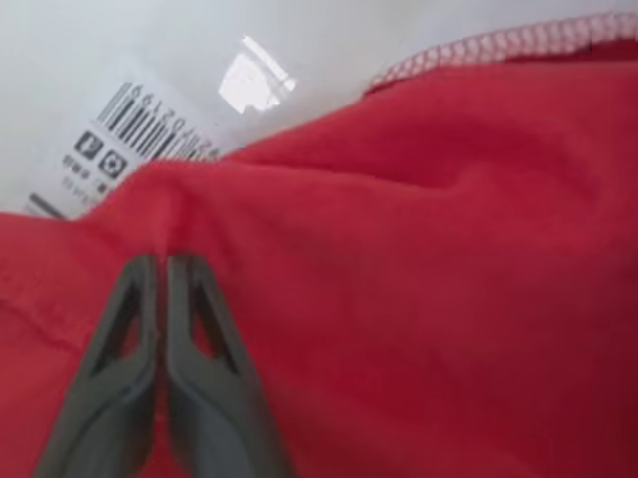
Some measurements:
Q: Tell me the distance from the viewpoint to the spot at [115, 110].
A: about 15 cm
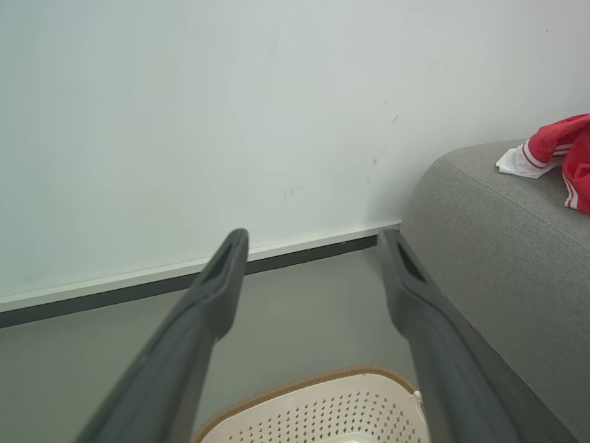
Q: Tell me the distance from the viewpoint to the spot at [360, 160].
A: about 71 cm
